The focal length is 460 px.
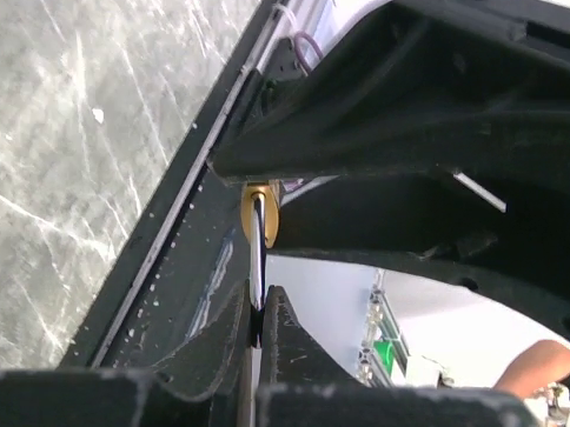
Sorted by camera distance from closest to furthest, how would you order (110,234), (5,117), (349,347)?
(5,117), (110,234), (349,347)

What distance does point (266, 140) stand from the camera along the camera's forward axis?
0.146 metres

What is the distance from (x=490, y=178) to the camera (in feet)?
0.505

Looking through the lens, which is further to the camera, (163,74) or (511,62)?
(163,74)

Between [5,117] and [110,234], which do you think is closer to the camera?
[5,117]

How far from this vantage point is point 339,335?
2.343ft

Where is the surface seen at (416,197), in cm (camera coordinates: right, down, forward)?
(4.7, -0.6, 16.6)

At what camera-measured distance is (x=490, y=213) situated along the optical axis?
0.154 m

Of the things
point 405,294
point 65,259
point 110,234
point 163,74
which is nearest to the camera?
point 65,259

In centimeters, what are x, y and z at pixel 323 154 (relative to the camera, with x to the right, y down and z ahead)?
(1.1, -1.6, 13.1)

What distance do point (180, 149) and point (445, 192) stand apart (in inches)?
11.00

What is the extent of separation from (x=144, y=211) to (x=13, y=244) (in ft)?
0.351

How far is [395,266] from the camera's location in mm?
158

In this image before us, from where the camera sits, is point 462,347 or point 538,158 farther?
point 462,347

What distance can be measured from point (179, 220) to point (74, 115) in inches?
4.84

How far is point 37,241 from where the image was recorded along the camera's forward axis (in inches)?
10.86

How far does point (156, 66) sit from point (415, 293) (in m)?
1.294

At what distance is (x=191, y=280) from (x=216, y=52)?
8.63 inches

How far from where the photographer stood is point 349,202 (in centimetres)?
17.2

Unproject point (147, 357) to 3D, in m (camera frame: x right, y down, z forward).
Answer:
(-0.106, 0.111, 0.349)

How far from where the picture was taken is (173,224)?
387mm

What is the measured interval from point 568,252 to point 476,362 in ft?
5.834

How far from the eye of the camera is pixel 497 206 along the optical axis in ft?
0.513
